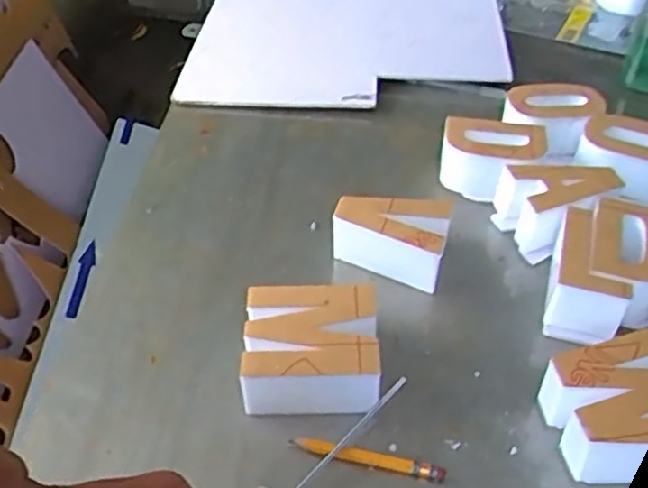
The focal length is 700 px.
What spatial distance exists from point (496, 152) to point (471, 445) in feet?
0.815

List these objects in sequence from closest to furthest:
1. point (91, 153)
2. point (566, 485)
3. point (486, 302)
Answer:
point (566, 485) → point (486, 302) → point (91, 153)

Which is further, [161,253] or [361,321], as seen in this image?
[161,253]

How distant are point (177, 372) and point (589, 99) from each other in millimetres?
430

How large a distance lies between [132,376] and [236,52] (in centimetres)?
110.8

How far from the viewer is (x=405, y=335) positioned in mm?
485

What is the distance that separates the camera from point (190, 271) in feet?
1.732

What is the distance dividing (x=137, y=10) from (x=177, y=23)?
160mm

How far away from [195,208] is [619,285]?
0.330 m

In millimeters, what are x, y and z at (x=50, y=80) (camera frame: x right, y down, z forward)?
(-655, -391, 1675)

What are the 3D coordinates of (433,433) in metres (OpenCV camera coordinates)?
(0.067, 0.116, 0.426)

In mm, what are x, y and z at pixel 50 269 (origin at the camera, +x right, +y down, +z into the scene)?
(-577, 53, 1477)

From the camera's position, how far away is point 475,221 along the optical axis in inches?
22.85

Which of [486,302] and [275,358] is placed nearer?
[275,358]

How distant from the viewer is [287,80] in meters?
1.386

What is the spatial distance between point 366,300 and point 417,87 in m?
0.357

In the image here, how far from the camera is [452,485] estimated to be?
15.97 inches

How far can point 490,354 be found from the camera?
1.562ft

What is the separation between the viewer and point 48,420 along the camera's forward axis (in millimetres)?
431

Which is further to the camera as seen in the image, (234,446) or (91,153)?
(91,153)

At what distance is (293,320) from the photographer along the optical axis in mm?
439

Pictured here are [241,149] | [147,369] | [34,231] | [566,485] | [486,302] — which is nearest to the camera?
[566,485]

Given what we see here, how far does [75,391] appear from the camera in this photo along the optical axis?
44.8 cm
